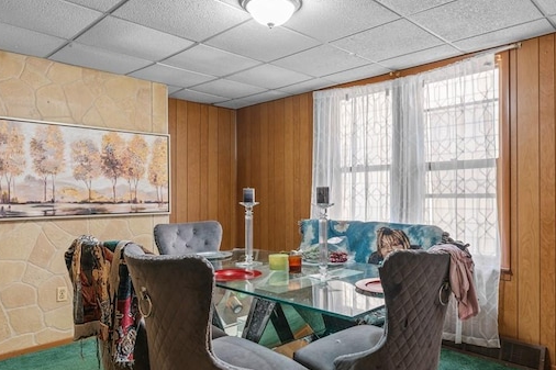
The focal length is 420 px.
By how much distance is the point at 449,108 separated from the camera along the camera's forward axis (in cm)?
332

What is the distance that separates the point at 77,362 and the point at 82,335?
1.30 meters

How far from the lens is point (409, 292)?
161cm

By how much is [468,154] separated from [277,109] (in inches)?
94.8

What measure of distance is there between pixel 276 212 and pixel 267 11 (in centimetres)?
294

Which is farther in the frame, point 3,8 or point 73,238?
point 73,238

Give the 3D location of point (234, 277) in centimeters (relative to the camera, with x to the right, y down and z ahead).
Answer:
(-25, 54, 244)

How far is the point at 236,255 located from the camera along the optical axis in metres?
3.26

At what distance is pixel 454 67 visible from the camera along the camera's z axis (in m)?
3.29

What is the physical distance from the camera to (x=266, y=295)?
2036mm

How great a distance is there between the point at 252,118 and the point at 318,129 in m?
1.19

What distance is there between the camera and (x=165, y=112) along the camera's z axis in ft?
14.2

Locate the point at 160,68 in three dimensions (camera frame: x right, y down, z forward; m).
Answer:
(-1.03, -1.04, 3.75)

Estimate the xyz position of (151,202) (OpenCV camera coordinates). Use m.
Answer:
(-1.24, 0.17, 4.18)

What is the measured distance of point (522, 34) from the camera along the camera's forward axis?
9.31 ft

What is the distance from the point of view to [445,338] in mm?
3295

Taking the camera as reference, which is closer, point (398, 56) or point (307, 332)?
point (307, 332)

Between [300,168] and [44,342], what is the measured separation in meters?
2.86

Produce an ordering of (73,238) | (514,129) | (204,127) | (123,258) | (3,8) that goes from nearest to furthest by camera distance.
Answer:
(123,258) < (3,8) < (514,129) < (73,238) < (204,127)

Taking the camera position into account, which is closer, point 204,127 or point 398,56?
point 398,56

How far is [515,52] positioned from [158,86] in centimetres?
323

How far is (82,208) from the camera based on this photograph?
3.73 meters

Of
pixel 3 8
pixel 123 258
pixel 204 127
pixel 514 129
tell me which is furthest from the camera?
pixel 204 127
